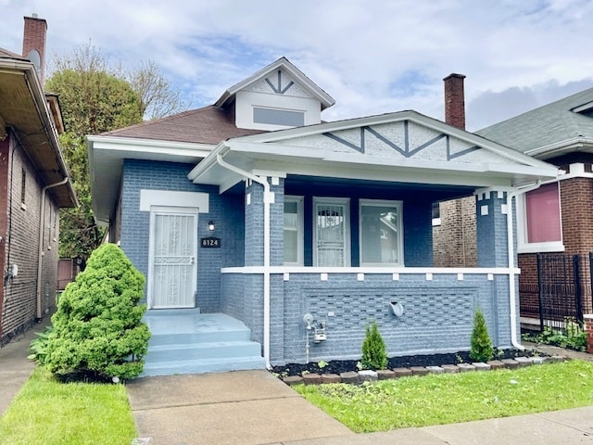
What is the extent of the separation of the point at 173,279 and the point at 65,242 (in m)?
17.3

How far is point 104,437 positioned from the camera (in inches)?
161

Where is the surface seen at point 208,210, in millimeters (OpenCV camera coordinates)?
(-1713, -224, 9477)

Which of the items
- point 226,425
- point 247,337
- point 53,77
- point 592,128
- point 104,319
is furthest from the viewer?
point 53,77

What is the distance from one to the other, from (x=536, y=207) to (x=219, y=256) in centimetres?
745

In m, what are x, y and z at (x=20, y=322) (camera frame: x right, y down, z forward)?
(-5.55, 2.01, 9.86)

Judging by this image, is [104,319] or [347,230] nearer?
[104,319]

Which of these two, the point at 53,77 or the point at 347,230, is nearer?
the point at 347,230

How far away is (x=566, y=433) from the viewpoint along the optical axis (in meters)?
4.49

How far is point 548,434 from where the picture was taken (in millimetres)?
4465

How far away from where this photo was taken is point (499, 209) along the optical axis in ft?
30.1

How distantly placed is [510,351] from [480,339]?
1162mm

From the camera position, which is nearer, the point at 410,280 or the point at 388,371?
the point at 388,371

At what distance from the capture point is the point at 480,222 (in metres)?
9.48

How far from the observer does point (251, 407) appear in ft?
16.9

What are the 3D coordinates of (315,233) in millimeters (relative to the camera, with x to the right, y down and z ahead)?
(404, 226, 10406)

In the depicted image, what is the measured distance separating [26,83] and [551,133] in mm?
10561

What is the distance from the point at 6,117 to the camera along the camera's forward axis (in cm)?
782

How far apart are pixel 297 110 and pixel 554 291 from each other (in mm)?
6872

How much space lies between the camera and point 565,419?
491 centimetres

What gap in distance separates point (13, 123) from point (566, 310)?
11.1m

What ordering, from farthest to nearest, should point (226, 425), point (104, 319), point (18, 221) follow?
point (18, 221)
point (104, 319)
point (226, 425)

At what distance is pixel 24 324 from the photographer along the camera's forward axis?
10.3 m
